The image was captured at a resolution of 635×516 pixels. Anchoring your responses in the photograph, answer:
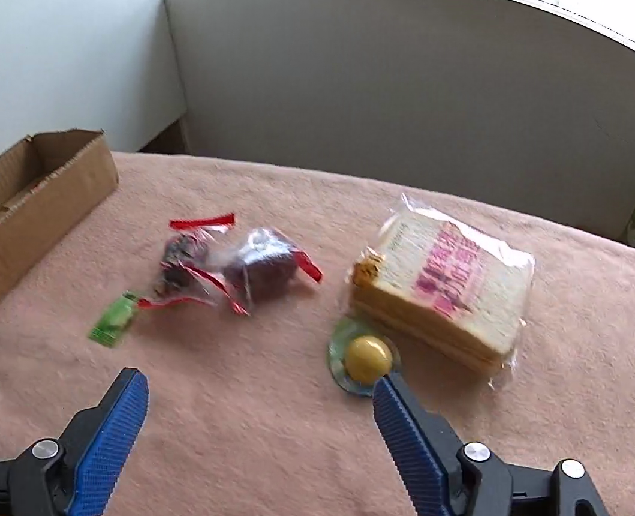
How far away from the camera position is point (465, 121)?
0.644 m

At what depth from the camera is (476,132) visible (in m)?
0.650

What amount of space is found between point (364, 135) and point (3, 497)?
30.24 inches

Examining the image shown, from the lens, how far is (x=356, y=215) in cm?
30.0

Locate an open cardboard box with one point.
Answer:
(27, 224)

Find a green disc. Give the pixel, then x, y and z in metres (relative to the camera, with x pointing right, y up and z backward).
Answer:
(342, 348), at (0.015, -0.052, -0.210)

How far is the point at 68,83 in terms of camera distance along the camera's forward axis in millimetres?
453

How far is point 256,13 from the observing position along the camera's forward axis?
0.600 m

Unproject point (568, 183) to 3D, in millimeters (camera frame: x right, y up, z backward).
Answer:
(538, 162, -642)

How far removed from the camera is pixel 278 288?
0.777ft

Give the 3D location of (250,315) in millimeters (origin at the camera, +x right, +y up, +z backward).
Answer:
(-42, -36, -229)

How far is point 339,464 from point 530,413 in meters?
0.117

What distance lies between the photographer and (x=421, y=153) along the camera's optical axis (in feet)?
2.359

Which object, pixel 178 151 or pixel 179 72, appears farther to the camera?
pixel 178 151

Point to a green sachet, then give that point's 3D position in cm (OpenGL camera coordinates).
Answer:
(114,320), at (-13.5, -4.1, -21.8)

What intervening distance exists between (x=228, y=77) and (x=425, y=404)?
744mm

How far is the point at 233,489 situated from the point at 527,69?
73.2cm

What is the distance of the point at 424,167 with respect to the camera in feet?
2.426

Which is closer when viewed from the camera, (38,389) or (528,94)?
(38,389)
